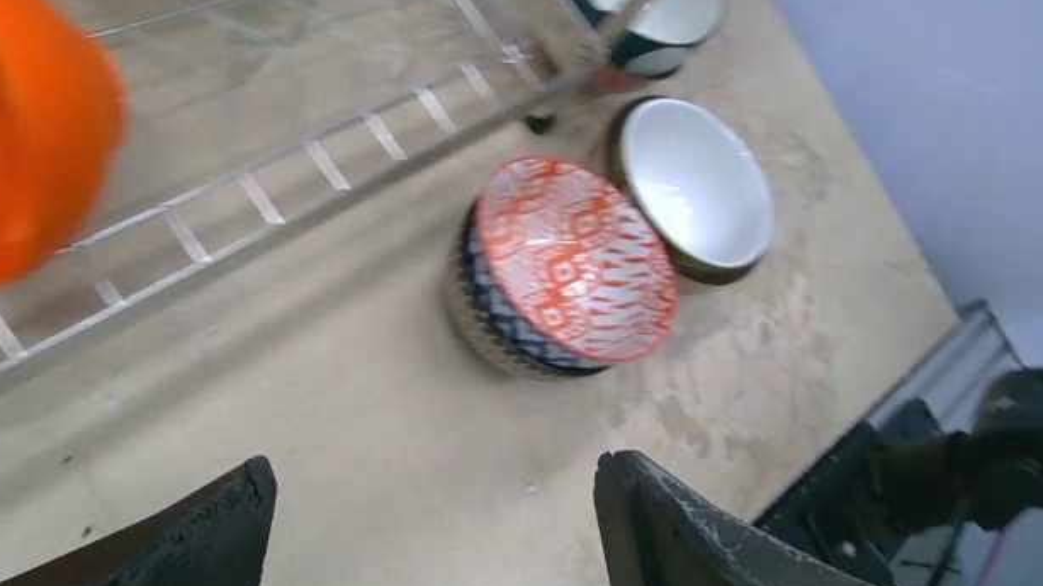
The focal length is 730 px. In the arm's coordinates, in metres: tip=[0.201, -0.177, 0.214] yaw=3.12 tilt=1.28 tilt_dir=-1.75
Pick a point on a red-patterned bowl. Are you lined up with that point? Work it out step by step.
Red-patterned bowl: pixel (573, 247)
Spot straight below the gripper: (243, 568)
Error right in the picture ≈ 0.149 m
Error up in the picture ≈ 0.179 m
Picture right, in the arm's axes = (cos(yaw), sin(yaw)) = (cos(3.12), sin(3.12)) = (-1.000, 0.022)
Picture up, in the arm's axes = (-sin(yaw), cos(yaw)) = (-0.022, -1.000)
Move = error right × picture right + error up × picture up = 0.149 × (-1.000, 0.022) + 0.179 × (-0.022, -1.000) = (-0.153, -0.176) m
Goal = tip + move = (0.201, -0.177) + (-0.153, -0.176) = (0.048, -0.353) m
Distance to move = √((-0.153)² + (-0.176)²) = 0.233 m
Lined up (within 0.02 m)? 0.233 ≥ 0.02, so no
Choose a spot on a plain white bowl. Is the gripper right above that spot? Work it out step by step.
Plain white bowl: pixel (693, 175)
Spot straight below the gripper: (243, 568)
Error right in the picture ≈ 0.244 m
Error up in the picture ≈ 0.258 m
Picture right, in the arm's axes = (cos(yaw), sin(yaw)) = (cos(3.12), sin(3.12)) = (-1.000, 0.022)
Picture up, in the arm's axes = (-sin(yaw), cos(yaw)) = (-0.022, -1.000)
Move = error right × picture right + error up × picture up = 0.244 × (-1.000, 0.022) + 0.258 × (-0.022, -1.000) = (-0.250, -0.253) m
Goal = tip + move = (0.201, -0.177) + (-0.250, -0.253) = (-0.049, -0.430) m
Distance to move = √((-0.250)² + (-0.253)²) = 0.356 m
Lined up (within 0.02 m)? 0.356 ≥ 0.02, so no
